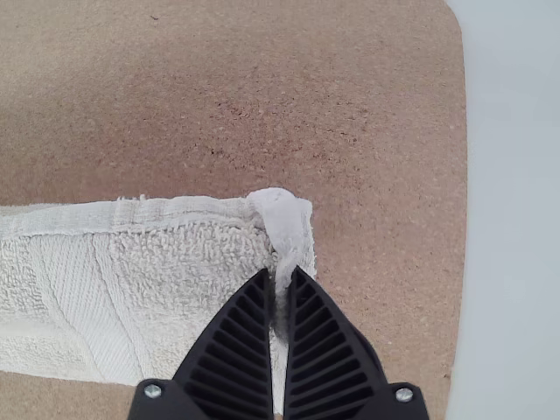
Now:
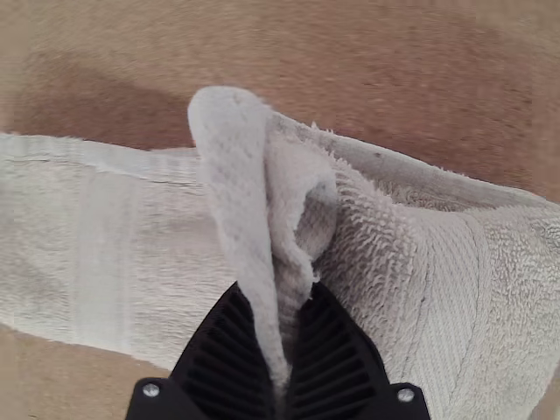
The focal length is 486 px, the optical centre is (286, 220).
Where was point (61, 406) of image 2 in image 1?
out of view
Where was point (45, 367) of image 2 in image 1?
out of view
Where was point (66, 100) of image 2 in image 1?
out of view
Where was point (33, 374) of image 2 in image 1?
out of view
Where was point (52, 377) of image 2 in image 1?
out of view
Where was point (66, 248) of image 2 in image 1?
out of view
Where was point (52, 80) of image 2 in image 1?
out of view
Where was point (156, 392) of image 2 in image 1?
on the gripper
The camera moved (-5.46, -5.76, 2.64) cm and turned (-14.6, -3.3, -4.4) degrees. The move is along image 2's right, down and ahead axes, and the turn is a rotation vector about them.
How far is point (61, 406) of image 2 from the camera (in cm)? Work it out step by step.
In image 1: out of view, so can't triangulate
Depth ~ 20.6 cm
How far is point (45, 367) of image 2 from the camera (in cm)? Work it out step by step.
In image 1: out of view, so can't triangulate
Depth ~ 20.5 cm
